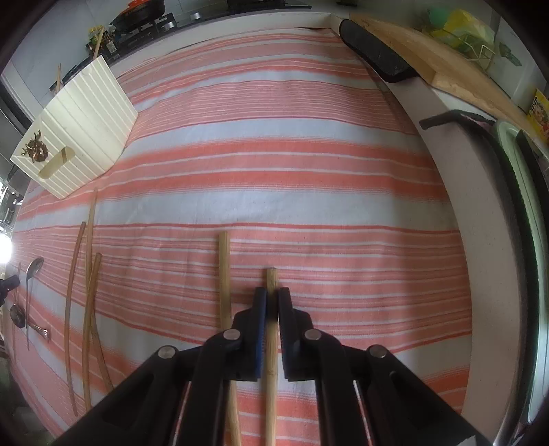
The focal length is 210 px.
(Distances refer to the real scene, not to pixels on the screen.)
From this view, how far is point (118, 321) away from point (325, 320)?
6.12 inches

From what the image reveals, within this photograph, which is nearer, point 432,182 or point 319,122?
point 432,182

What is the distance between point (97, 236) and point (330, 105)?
0.888ft

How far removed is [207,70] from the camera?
244 mm

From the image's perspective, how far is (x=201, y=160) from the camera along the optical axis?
0.167 metres

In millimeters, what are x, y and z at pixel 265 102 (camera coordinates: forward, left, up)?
(188, 6, 141)

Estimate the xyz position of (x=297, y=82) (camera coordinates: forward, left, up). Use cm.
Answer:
(20.0, -3.2, 18.3)

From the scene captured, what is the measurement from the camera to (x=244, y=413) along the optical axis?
0.098 meters

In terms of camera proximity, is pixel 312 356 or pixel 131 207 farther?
pixel 131 207

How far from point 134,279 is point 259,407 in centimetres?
12.9

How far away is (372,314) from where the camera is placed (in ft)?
0.366

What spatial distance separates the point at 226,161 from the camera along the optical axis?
16.3cm

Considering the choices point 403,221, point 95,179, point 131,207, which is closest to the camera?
point 403,221

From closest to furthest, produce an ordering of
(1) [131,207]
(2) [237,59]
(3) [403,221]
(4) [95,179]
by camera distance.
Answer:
1. (3) [403,221]
2. (1) [131,207]
3. (4) [95,179]
4. (2) [237,59]

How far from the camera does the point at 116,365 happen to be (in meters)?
0.113

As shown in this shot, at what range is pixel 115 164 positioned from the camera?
7.40 inches

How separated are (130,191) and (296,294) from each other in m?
0.175

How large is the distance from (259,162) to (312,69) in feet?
0.614

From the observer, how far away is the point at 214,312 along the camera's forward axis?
0.405ft

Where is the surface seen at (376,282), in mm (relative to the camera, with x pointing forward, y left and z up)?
(118, -66, -28)

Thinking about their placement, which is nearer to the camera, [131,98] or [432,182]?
[432,182]

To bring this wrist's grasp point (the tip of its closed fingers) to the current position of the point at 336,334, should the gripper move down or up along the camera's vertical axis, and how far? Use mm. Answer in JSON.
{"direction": "down", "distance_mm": 21}

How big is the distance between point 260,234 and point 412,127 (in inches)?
7.70

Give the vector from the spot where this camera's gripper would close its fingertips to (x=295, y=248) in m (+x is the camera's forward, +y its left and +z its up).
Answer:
(0.003, -0.014, 0.029)

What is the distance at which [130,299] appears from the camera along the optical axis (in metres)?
0.131

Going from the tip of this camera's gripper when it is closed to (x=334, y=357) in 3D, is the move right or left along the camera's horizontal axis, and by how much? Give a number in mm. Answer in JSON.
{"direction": "right", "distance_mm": 21}

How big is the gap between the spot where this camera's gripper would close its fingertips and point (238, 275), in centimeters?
2.5
